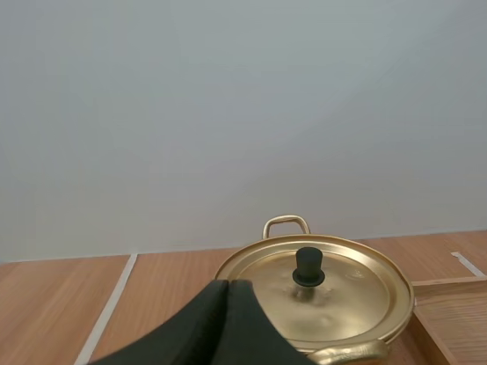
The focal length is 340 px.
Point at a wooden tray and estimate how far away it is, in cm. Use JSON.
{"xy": [475, 325], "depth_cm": 32.8}
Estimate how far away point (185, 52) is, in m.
0.393
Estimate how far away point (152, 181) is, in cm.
45.4
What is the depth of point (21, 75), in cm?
38.7
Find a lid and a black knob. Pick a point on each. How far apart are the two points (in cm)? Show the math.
Lid: pixel (328, 290), depth: about 28.1 cm
Black knob: pixel (308, 274), depth: about 28.5 cm
Offset in the image plane: about 2.0 cm
Depth offset = 28.5 - 28.1 = 0.4 cm
Straight-line distance = sqrt(offset in the image plane^2 + depth offset^2) = sqrt(2.0^2 + 0.4^2) = 2.0 cm
